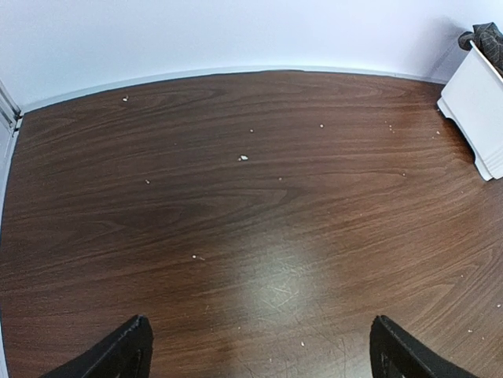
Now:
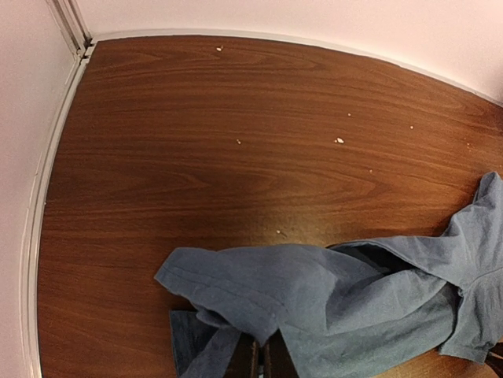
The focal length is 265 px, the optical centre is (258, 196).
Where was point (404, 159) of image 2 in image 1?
[316, 159]
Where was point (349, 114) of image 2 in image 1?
[251, 130]
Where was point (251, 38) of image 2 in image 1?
[153, 82]
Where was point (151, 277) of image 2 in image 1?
[91, 318]
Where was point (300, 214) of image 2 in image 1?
[212, 236]
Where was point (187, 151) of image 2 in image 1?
[104, 200]
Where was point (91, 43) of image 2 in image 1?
[20, 115]
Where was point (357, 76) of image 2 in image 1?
[258, 92]
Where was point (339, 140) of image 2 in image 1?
[243, 157]
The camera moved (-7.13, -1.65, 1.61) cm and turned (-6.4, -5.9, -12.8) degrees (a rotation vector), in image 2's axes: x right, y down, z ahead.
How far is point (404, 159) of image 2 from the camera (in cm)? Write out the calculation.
In image 1: (316, 159)
Lens distortion: too large to triangulate
Depth ≈ 32.8 cm
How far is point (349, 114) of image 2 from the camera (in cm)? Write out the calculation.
In image 1: (251, 130)
Lens distortion: too large to triangulate
Depth ≈ 33.4 cm
